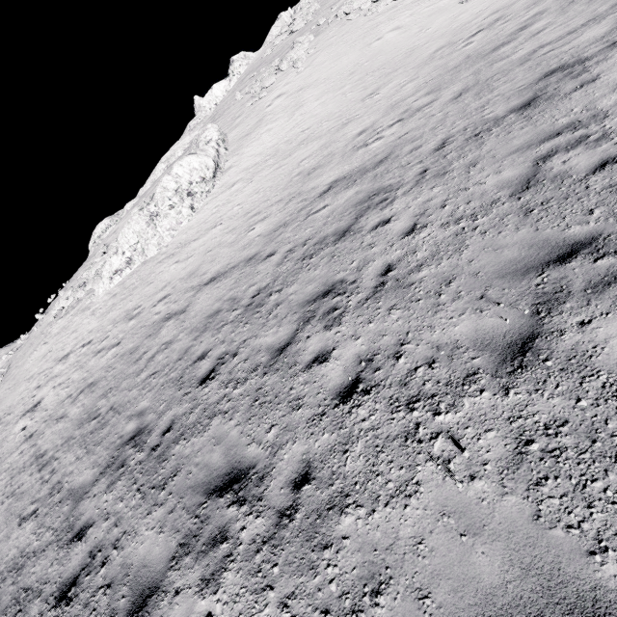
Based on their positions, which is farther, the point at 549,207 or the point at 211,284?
the point at 211,284

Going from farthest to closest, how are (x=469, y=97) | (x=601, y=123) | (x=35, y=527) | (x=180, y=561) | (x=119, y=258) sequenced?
(x=119, y=258) > (x=469, y=97) > (x=35, y=527) > (x=601, y=123) > (x=180, y=561)

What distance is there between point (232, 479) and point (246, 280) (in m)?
6.60

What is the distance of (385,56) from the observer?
1908cm

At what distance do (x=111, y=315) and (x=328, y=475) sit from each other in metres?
17.2

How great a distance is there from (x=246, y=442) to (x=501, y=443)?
366 centimetres

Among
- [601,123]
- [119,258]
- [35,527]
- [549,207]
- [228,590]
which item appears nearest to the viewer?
[228,590]

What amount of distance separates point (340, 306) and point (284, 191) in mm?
9916

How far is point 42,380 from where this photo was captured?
54.8 feet

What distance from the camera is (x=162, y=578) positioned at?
417cm

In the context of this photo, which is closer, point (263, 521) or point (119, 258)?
point (263, 521)

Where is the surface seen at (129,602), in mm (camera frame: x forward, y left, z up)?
(4230, 2452, -4026)

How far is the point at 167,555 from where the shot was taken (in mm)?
4387

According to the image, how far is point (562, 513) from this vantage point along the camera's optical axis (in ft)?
8.13

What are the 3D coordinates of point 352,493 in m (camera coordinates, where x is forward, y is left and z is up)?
(3.54, -0.50, -2.12)

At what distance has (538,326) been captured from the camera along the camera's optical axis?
12.1 feet

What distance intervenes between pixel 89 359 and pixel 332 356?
14247 mm

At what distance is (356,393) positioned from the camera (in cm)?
450

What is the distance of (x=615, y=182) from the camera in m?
4.70

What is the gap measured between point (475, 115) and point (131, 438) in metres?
13.2

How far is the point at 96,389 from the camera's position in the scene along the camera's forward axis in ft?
37.6

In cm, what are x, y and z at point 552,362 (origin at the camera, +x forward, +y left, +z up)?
(332, -263, -58)
